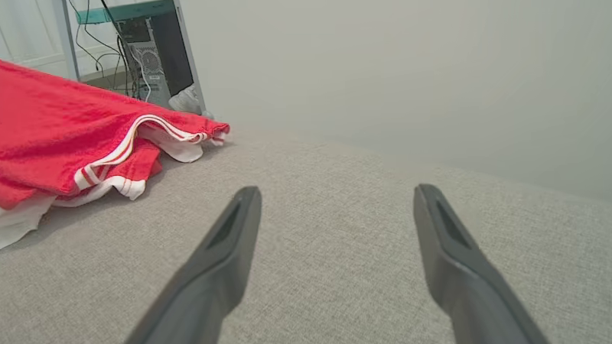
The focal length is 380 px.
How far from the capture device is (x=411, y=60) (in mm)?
602

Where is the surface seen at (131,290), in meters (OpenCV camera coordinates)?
(-0.106, 0.072, 0.237)

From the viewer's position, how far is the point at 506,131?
1.816 ft

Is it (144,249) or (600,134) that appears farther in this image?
(600,134)

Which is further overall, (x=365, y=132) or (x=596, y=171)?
(x=365, y=132)

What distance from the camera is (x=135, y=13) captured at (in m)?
1.481

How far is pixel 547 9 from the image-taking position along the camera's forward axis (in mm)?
458

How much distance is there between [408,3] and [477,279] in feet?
1.911

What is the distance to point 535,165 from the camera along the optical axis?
54.7cm

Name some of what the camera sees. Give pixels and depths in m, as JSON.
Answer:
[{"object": "garment", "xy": [26, 140], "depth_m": 0.317}]

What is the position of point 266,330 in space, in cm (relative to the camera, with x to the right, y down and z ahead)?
(-2.0, 8.1, 19.5)

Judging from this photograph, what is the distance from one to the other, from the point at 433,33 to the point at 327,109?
0.860 ft

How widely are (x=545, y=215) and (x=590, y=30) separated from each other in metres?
0.329

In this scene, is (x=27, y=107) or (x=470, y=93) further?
(x=470, y=93)

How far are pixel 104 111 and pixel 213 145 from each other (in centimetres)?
11.8

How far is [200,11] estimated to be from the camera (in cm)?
87.1

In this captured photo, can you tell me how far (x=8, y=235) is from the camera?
12.05 inches

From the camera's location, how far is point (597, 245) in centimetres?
22.5
